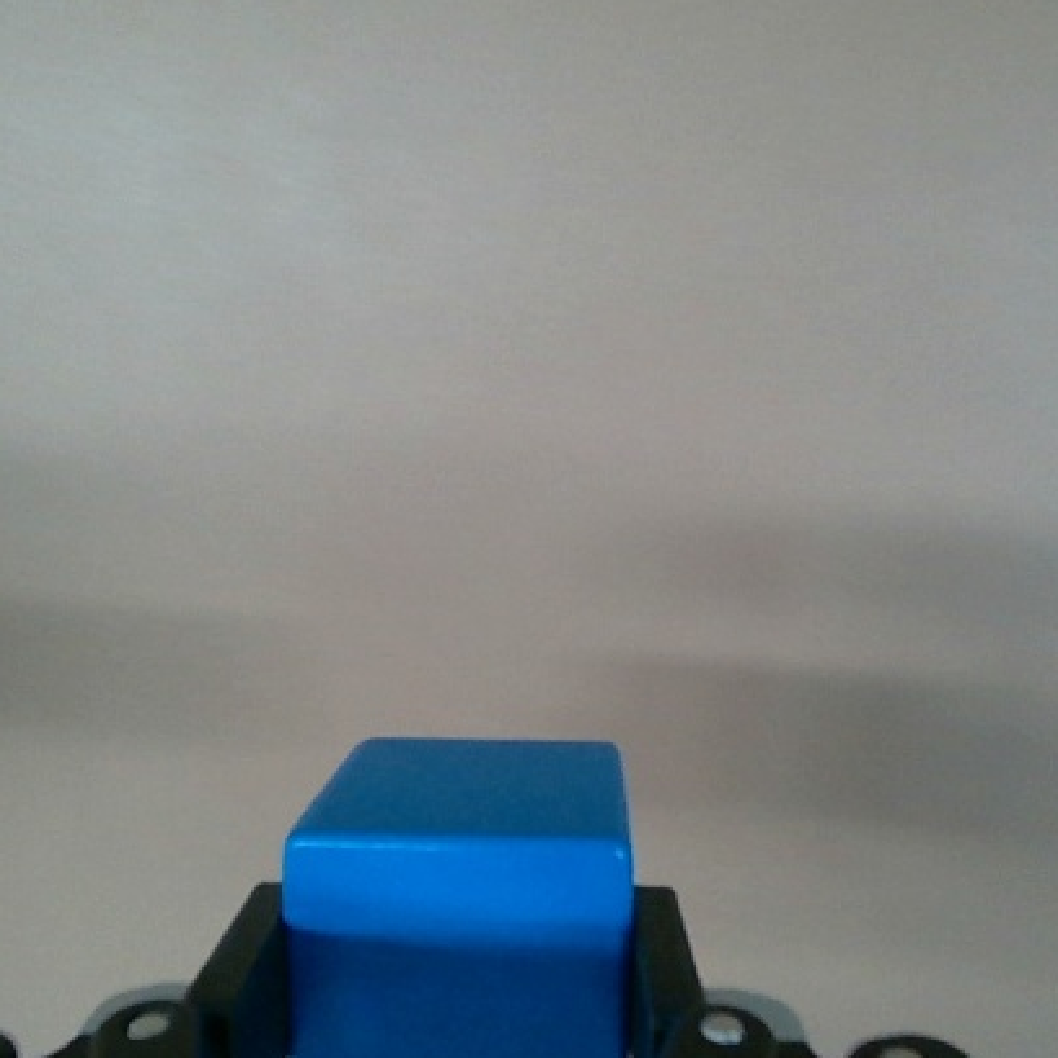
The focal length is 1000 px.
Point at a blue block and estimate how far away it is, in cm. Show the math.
Location: (459, 873)
Opposite edges: (289, 946), (626, 953)
Size in the image = sqrt((626 - 289)^2 + (953 - 946)^2) = 337 px
Physical size ≈ 4.6 cm
Depth = focal length * physical size / size in the image = 1000 * 4.6 / 337 = 13.6 cm
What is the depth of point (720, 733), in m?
0.383
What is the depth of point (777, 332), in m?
0.350
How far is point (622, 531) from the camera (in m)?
0.369
